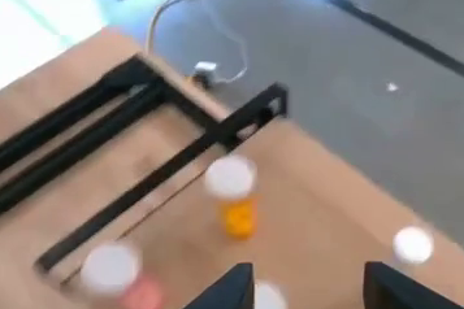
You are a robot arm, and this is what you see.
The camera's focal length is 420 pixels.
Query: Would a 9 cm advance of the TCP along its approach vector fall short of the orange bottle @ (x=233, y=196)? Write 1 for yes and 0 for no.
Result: 1
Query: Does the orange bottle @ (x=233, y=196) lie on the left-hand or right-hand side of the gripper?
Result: left
